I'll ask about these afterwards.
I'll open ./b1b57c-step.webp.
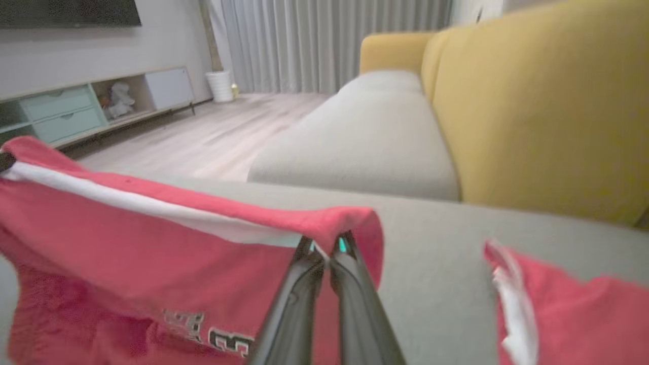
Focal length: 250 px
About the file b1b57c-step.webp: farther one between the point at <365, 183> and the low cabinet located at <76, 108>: the low cabinet located at <76, 108>
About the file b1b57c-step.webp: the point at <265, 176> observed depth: 0.66 m
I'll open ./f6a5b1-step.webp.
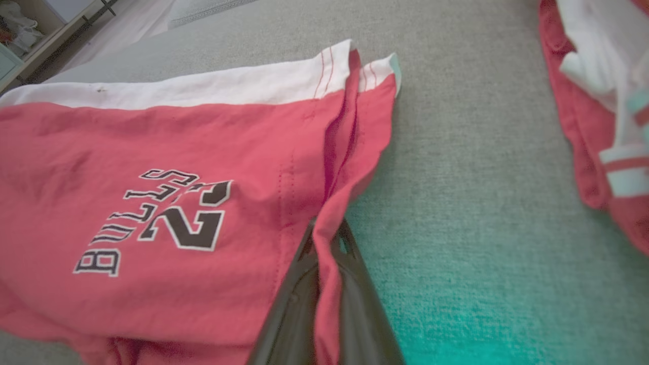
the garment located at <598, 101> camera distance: 0.09 m
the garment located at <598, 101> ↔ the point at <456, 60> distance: 0.07 m
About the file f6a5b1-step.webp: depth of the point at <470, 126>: 0.11 m
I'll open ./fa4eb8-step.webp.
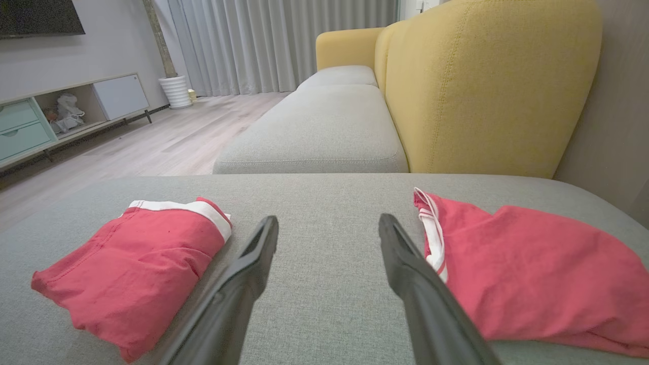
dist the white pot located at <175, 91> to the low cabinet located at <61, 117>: 1.35 m
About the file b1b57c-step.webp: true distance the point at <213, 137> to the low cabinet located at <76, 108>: 0.93 m
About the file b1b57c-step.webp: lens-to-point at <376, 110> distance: 1.01 m
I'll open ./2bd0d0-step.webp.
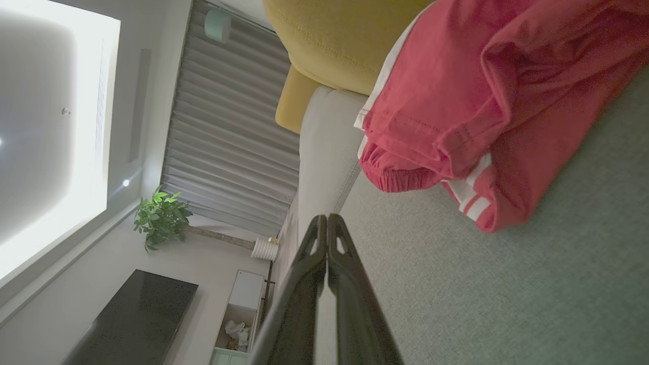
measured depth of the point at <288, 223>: 3.84 m
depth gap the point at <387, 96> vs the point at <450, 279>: 0.03 m
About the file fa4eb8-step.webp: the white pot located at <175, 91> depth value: 3.10 m
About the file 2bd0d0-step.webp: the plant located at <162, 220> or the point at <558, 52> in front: the point at <558, 52>
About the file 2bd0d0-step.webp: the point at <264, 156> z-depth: 3.94 m
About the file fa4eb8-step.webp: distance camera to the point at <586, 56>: 0.42 m
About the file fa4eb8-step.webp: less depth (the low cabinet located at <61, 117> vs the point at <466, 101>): the point at <466, 101>
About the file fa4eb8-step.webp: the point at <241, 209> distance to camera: 0.39 m
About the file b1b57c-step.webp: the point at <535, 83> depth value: 0.39 m
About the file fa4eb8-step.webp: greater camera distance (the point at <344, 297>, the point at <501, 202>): the point at <501, 202>
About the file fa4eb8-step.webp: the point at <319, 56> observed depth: 2.65 m
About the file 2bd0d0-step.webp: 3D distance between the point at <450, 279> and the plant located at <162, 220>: 3.81 m
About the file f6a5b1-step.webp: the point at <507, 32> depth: 0.13 m
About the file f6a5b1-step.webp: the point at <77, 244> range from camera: 0.10 m
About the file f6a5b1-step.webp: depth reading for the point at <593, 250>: 0.08 m
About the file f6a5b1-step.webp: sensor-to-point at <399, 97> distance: 0.13 m
